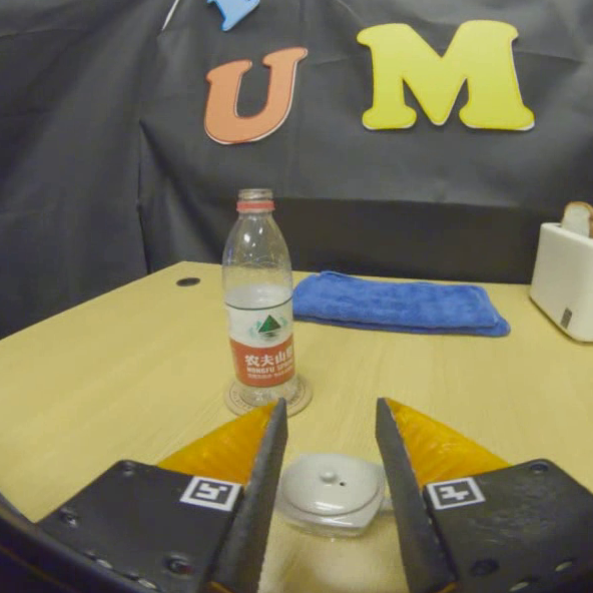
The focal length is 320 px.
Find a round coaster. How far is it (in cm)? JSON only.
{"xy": [298, 402], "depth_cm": 29.3}
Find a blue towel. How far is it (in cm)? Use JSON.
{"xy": [418, 307], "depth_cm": 49.8}
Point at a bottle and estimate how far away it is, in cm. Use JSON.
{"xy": [257, 261], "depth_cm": 26.0}
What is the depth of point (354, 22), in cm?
60.6
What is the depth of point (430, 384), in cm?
32.6
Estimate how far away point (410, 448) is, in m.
0.093
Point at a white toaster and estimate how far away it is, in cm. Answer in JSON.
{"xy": [592, 269], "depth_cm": 34.0}
